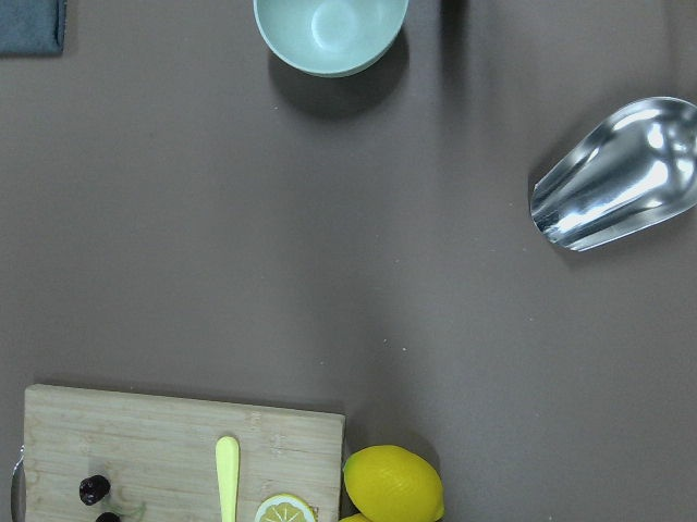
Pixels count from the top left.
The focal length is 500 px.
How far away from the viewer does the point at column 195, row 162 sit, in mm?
502 mm.
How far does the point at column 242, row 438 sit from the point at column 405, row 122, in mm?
I get 336 mm.
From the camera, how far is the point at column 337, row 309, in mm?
Around 481 mm.
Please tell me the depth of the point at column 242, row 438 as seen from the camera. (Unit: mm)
About 477 mm from the camera.
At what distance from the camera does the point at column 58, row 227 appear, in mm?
Approximately 524 mm.
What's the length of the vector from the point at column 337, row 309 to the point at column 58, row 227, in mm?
About 306 mm.
